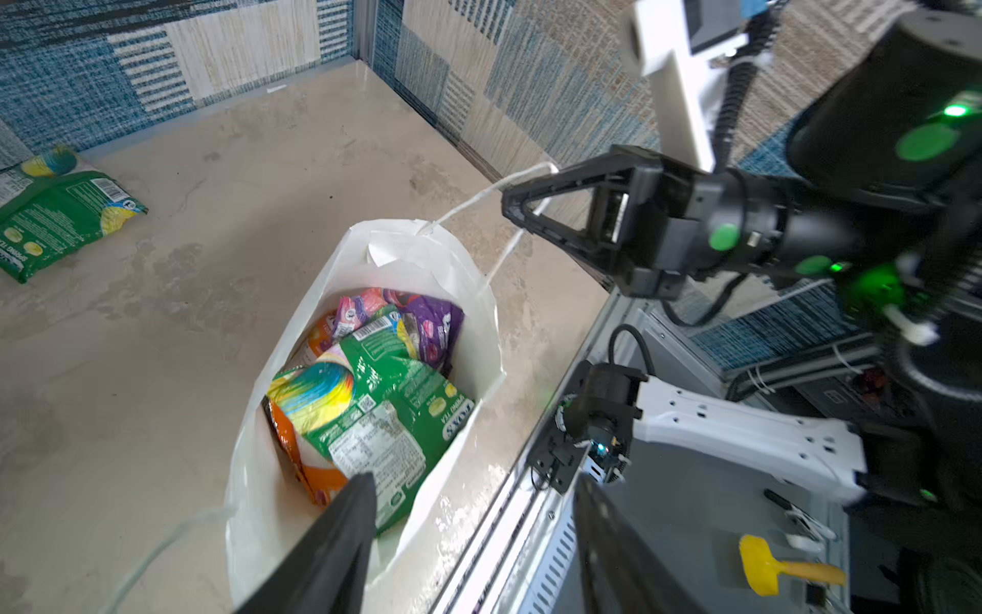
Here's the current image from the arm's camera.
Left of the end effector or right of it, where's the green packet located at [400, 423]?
Left

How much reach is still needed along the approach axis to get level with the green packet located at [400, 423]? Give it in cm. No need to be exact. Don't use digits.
Sixteen centimetres

